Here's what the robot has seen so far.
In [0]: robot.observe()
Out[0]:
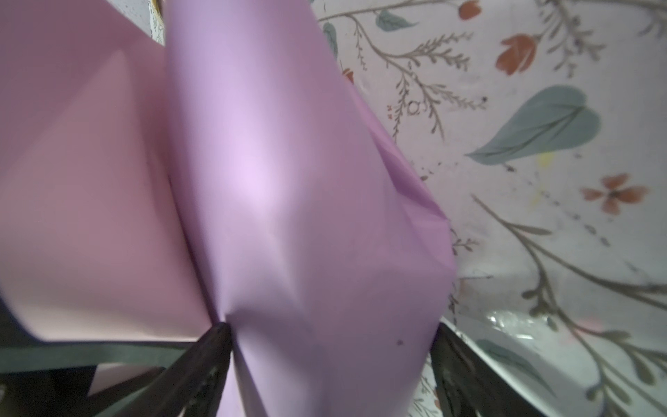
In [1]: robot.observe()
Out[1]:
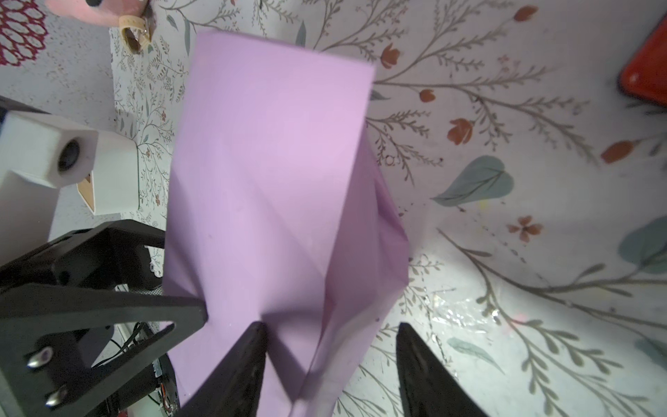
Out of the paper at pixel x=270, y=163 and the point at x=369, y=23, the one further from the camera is the point at x=369, y=23.
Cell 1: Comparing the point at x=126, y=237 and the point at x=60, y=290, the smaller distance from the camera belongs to the point at x=60, y=290.
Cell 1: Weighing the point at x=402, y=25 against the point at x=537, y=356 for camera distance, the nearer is the point at x=537, y=356.
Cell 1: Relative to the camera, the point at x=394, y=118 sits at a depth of 13.2cm.
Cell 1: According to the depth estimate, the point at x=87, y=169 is 14.2cm from the camera.
